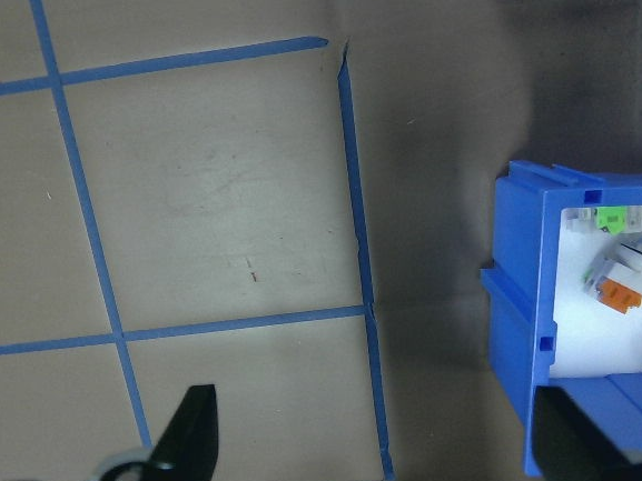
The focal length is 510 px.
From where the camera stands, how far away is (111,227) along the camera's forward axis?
0.465 m

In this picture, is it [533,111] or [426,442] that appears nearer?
[533,111]

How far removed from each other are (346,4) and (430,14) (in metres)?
0.067

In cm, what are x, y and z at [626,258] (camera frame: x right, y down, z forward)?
(24.2, 1.4, 40.7)

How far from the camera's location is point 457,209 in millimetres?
449

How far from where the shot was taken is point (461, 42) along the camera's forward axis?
0.412 metres

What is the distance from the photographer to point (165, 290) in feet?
1.577

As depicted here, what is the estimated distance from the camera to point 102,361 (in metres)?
0.504

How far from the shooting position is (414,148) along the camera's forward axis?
43.6 cm

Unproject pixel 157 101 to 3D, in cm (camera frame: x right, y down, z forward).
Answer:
(-13.8, -11.8, 43.3)

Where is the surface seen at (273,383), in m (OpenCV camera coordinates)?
(-0.047, 0.140, 0.504)

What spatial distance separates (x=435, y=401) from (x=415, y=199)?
20.3 cm

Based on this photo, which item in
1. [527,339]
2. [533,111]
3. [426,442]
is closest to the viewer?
[527,339]

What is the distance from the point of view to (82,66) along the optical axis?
427mm

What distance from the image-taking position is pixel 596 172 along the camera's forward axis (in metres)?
0.435

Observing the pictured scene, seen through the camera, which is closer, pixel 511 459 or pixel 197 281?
pixel 197 281

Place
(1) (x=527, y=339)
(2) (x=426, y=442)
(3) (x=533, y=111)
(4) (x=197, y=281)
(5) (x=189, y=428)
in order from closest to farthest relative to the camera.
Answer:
1. (5) (x=189, y=428)
2. (1) (x=527, y=339)
3. (3) (x=533, y=111)
4. (4) (x=197, y=281)
5. (2) (x=426, y=442)

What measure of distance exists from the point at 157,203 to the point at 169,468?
0.378 meters

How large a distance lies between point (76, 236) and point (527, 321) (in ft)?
1.269

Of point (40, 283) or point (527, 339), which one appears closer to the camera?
point (527, 339)

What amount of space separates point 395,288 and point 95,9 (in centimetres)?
34.7

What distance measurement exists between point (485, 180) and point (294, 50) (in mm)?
195

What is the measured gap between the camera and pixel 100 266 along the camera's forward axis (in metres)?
0.476
